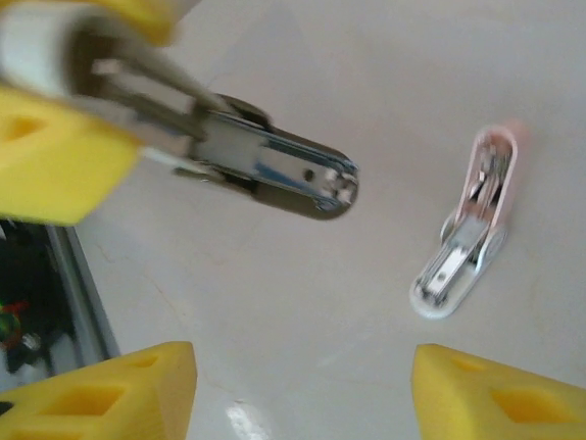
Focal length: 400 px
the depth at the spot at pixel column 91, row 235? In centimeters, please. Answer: 42.5
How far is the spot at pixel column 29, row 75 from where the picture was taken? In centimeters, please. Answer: 7.1
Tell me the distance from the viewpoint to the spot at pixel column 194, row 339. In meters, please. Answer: 0.298
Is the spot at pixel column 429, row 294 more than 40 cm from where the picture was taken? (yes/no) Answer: no
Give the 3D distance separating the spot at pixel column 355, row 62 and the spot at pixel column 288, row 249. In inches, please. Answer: 7.6
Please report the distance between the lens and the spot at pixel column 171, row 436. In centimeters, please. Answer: 7.9
